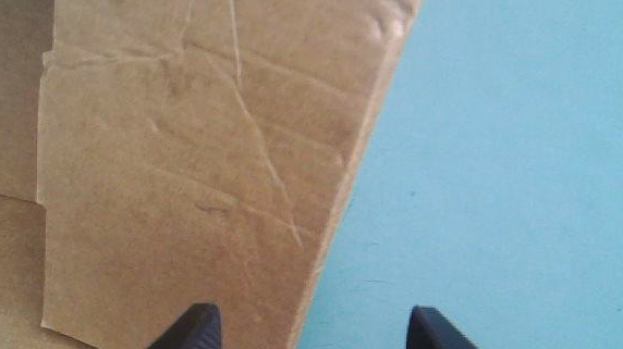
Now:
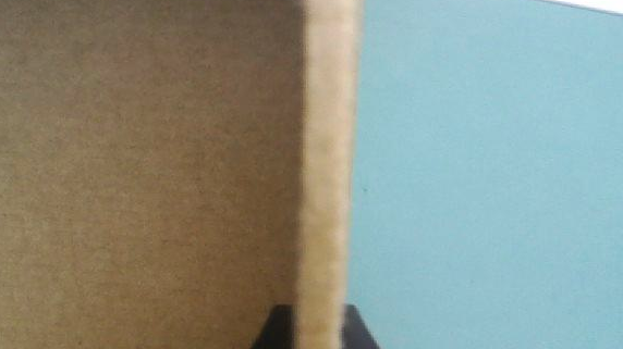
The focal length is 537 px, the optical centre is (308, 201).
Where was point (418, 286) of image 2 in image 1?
[501, 43]
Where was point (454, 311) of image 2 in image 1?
[542, 77]
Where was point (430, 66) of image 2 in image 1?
out of view
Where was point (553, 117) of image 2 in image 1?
out of view
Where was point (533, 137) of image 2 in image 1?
out of view
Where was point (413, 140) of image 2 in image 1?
out of view
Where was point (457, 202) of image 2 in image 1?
out of view
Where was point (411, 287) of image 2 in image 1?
[491, 44]
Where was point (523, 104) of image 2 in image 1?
out of view
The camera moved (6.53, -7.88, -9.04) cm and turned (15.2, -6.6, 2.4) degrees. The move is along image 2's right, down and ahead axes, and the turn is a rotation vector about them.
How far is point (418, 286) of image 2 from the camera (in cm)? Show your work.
Same point in image 1: (501, 43)
Lens distortion: small
Corrected for the turn = (501, 43) rotated by (-15.2, 6.6, -2.4) degrees = (560, 177)
Parallax in x = 560 − 418 = 142 px
Pixels from centre = 560 − 308 = 252 px
Depth = (focal length × move right − pixels from centre × move ahead) / parallax = (537 × 6.53 − 252 × (-9.04)) / 142 = (3506.61 − (-2278.08)) / 142 = 5784.69 / 142 = 40.7 cm
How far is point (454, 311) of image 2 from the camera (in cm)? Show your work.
Same point in image 1: (542, 77)
Lens distortion: small
Corrected for the turn = (542, 77) rotated by (-15.2, 6.6, -2.4) degrees = (609, 208)
Parallax in x = 609 − 454 = 155 px
Pixels from centre = 609 − 308 = 301 px
Depth = (focal length × move right − pixels from centre × move ahead) / parallax = (537 × 6.53 − 301 × (-9.04)) / 155 = (3506.61 − (-2721.04)) / 155 = 6227.65 / 155 = 40.2 cm
